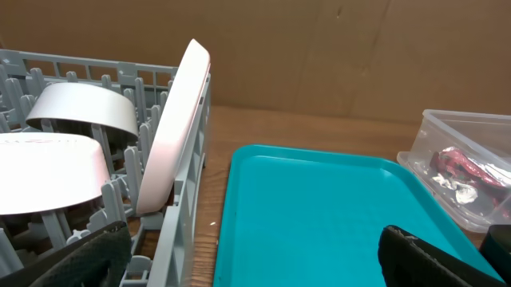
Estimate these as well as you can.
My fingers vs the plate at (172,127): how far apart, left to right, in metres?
left 0.061 m

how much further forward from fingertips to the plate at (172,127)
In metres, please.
0.108 m

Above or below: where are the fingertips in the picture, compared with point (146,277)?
above

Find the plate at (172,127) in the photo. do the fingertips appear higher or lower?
lower

